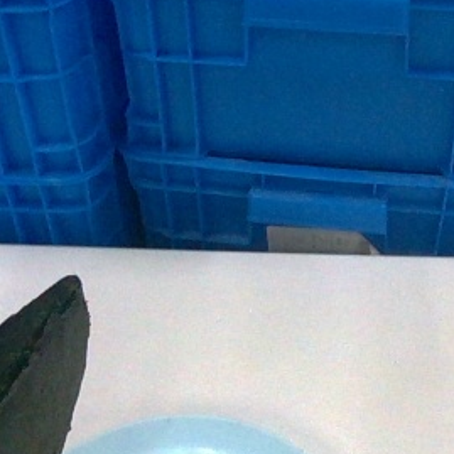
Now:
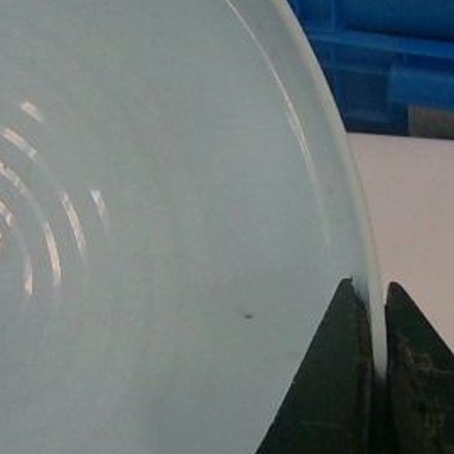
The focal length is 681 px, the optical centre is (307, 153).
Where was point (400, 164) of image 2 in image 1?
[262, 274]
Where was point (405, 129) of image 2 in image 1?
[265, 247]
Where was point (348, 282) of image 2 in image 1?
on the gripper
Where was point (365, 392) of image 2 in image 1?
on the gripper
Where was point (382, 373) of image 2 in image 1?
on the gripper
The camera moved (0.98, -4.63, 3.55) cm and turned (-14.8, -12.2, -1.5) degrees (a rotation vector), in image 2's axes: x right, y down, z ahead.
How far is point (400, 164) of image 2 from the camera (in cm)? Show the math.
Same point in image 1: (262, 274)
Lens distortion: small
With the camera's turn undone = (262, 274) rotated by (14.8, 12.2, 1.5) degrees = (407, 97)
Shift in y = 97 - 164 = -67 px
Pixels from centre = 97 - 153 = -56 px
Depth = (focal length × move down - pixels from centre × move ahead) / shift = (681 × (-4.63) - (-56) × 3.55) / (-67) = (-3153.03 - (-198.8)) / (-67) = -2954.23 / (-67) = 44.1 cm
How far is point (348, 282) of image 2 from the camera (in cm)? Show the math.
Same point in image 1: it moves with the camera, so can't triangulate
Depth ≈ 9.0 cm
